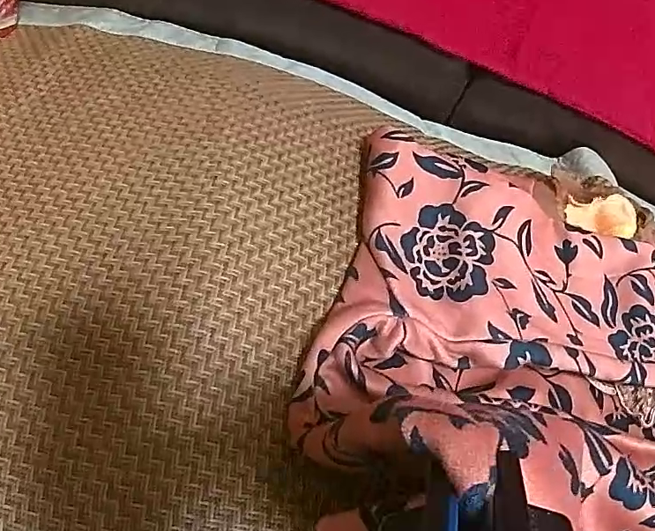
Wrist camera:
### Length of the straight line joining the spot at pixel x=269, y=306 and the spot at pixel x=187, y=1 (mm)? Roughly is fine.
318

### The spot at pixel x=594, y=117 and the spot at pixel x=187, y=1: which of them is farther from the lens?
spot at pixel x=594, y=117

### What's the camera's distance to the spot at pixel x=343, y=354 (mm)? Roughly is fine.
276

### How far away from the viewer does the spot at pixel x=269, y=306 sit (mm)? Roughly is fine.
295

